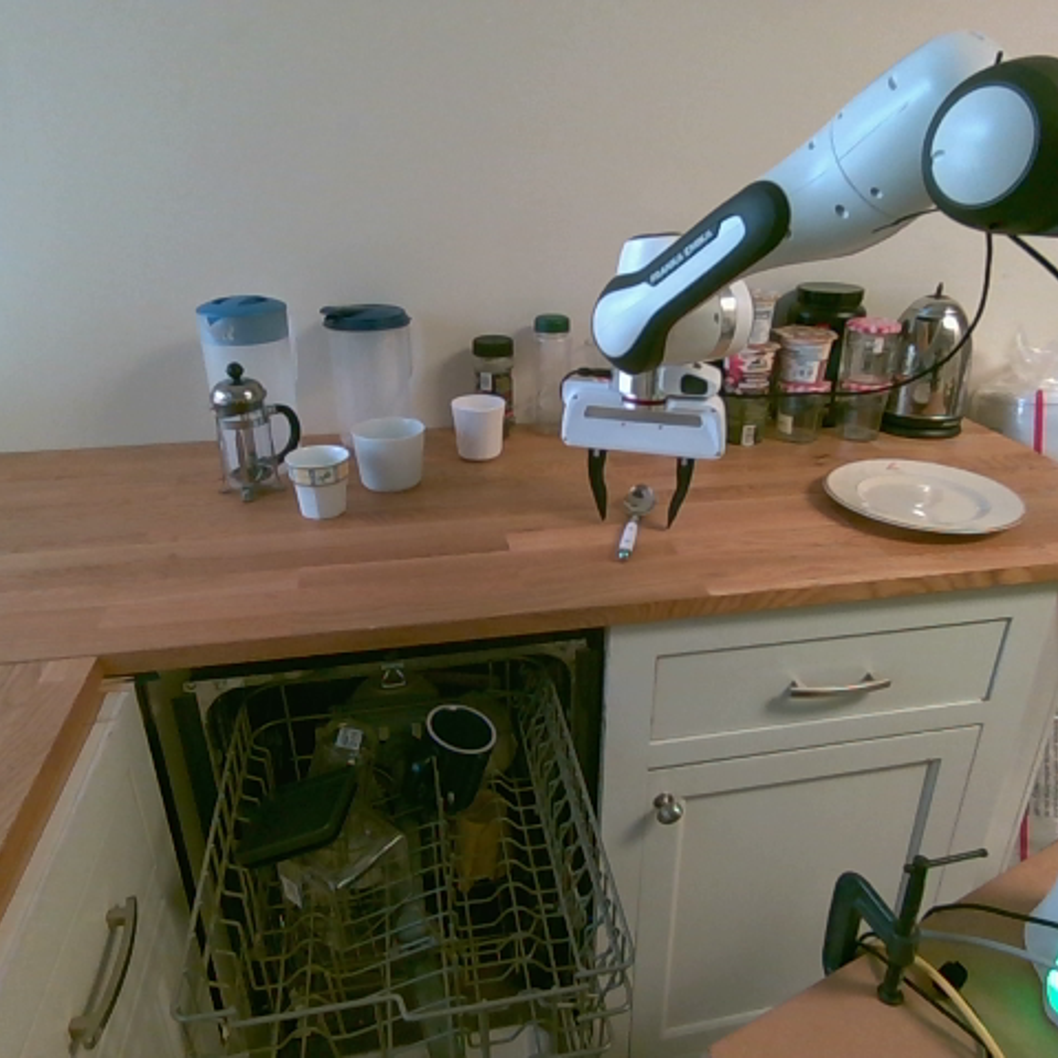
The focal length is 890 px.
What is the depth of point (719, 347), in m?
0.925
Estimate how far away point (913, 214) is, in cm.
71.3
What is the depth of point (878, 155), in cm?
67.6
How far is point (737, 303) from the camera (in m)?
0.915
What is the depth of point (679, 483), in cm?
108.4
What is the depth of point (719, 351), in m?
0.932
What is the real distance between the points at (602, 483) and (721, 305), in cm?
28.9
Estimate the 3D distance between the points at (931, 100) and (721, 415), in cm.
43.2
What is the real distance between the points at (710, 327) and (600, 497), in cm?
28.9
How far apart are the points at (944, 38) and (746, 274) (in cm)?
22.2
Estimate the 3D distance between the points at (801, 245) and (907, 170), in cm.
10.1
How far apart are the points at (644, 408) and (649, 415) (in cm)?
1.0
